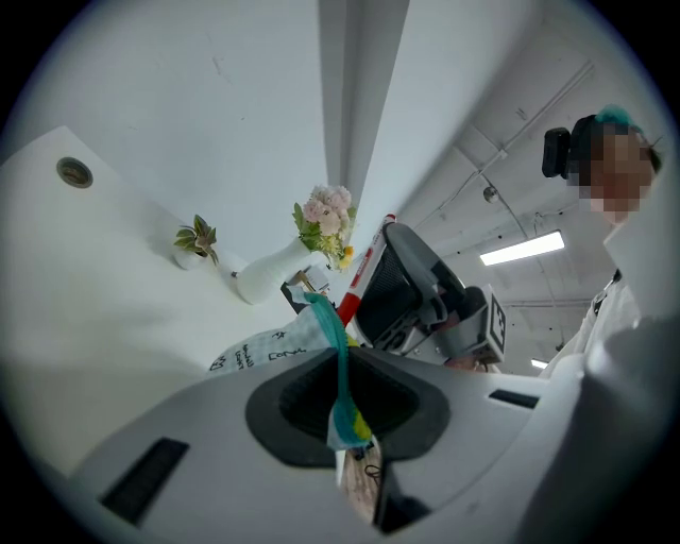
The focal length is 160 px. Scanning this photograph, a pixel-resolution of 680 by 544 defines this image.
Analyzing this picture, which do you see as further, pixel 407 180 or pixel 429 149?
pixel 407 180

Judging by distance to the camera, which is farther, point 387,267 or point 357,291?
point 387,267

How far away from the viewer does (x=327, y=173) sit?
2.709 ft

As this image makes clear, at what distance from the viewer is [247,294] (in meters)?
0.352

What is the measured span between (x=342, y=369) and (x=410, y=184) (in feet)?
7.025

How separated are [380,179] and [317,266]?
5.135 ft

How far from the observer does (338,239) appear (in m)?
0.412

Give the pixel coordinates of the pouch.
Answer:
(268,345)

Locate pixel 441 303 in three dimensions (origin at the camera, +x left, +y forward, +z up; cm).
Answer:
(-8.9, 12.9, -2.9)

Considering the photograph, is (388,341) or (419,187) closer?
(388,341)

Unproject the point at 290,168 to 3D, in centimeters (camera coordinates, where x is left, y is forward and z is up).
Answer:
(22.7, 61.6, 45.1)

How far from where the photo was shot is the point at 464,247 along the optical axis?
8.978ft

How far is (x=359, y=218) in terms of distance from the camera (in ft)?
4.794

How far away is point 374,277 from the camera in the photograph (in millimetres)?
166

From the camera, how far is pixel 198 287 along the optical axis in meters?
0.232

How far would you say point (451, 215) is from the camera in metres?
2.520

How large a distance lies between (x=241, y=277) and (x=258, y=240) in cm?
64.2

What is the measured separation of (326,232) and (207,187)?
1.606ft
